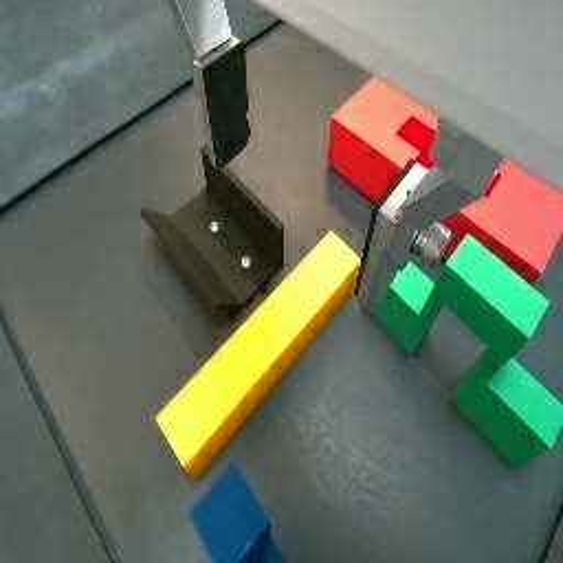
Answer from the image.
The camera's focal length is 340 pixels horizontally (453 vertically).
camera to the surface at x=311, y=528 distance pls
Use mm. Just the number.
=> 258
the depth at the surface at x=108, y=295 (mm)? Just the number.
=> 346
depth from camera for the surface at x=370, y=280
Use mm. Just the number.
=> 126
